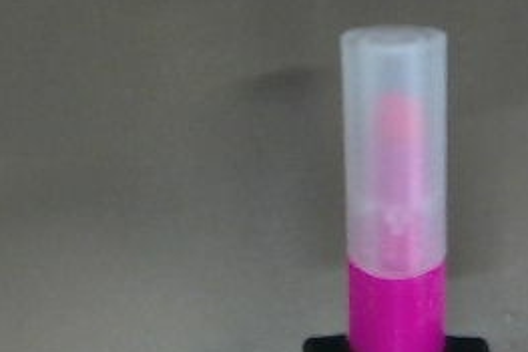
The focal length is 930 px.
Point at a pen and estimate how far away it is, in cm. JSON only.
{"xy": [394, 65], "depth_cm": 14.1}
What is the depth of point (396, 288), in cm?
14.3
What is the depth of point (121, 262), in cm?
17.7
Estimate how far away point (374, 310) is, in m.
0.14
